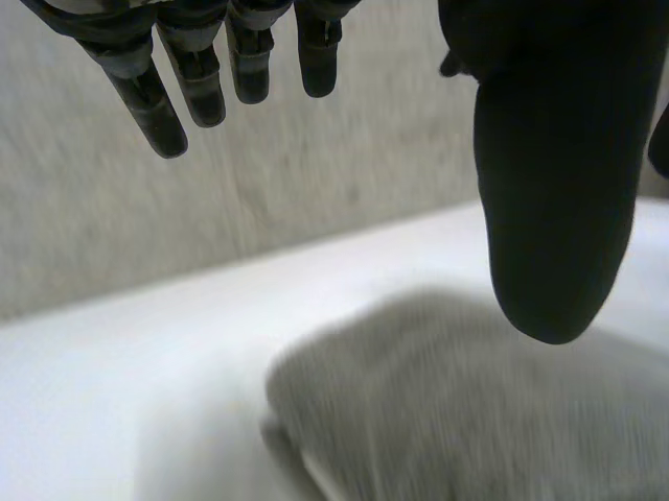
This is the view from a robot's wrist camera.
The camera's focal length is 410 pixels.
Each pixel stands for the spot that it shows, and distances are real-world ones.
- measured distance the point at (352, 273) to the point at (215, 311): 0.191 metres.
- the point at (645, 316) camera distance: 0.462 metres.
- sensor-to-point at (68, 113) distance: 0.537 metres.
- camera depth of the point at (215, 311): 0.512 metres.
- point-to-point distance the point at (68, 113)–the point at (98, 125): 0.037 metres.
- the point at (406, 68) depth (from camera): 0.724 metres.
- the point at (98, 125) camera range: 0.555 metres.
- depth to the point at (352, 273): 0.579 metres.
